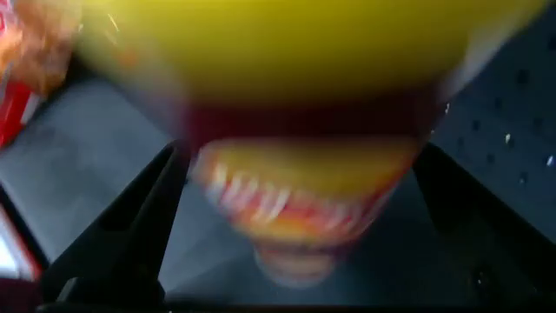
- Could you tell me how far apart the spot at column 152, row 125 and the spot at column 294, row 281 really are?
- Approximately 20 centimetres.
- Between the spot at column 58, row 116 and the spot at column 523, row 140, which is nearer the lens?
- The spot at column 523, row 140.
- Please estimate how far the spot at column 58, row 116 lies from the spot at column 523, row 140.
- Approximately 42 centimetres.
